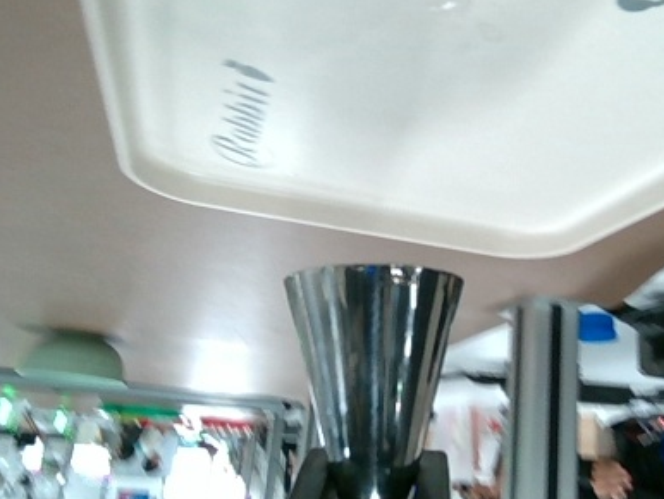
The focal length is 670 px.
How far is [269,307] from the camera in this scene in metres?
0.624

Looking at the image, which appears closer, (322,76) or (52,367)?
(322,76)

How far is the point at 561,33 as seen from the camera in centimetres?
19.3

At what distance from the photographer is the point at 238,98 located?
0.840 ft

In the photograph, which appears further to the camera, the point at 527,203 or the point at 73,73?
the point at 527,203

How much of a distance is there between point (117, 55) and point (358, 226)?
15.4 cm

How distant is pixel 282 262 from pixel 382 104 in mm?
242

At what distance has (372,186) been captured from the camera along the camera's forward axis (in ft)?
1.056

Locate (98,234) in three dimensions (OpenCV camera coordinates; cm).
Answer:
(-15.0, -0.9, 45.7)

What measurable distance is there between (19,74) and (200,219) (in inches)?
5.98

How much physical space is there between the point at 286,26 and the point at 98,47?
0.203ft

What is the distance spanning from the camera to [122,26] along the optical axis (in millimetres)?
220

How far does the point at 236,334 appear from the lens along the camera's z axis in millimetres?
795

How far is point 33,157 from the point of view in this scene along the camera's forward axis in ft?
1.116

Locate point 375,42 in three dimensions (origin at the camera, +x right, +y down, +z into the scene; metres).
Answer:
(0.014, -0.065, 0.210)

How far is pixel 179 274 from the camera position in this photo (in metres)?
0.540

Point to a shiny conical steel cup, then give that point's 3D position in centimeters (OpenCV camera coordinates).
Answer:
(372, 381), at (0.8, 2.7, 13.4)
